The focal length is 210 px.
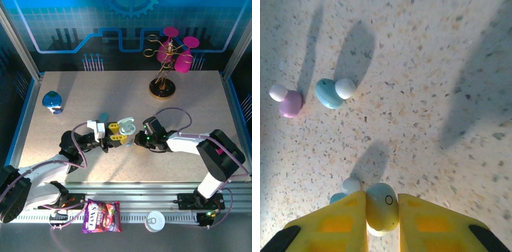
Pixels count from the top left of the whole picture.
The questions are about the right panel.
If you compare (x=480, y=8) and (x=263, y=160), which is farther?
(x=263, y=160)

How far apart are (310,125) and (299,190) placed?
0.059 meters

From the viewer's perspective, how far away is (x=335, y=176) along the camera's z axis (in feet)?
0.474

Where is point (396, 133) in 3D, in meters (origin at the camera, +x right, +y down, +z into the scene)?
(0.006, 0.004, 0.115)

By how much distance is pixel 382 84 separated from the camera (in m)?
0.118

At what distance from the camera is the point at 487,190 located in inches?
3.59

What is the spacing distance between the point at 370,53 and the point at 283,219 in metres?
0.171

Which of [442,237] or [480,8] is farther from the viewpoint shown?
[480,8]

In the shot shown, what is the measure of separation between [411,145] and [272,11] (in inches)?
6.61

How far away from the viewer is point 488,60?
88 millimetres

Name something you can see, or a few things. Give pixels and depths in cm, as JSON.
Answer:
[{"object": "pale blue earbud", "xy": [381, 211], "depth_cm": 8.4}, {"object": "loose blue earbud", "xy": [332, 92], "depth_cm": 12.3}, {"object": "pink earbud", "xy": [291, 102], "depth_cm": 15.0}]

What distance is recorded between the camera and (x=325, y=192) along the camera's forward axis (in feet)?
0.498

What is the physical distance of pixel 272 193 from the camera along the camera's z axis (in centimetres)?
19.6

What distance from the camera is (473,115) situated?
92 mm

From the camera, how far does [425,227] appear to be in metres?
0.072

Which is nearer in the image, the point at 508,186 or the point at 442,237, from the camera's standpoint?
the point at 442,237

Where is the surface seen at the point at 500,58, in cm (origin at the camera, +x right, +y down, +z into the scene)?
(4.7, -2.8, 8.5)
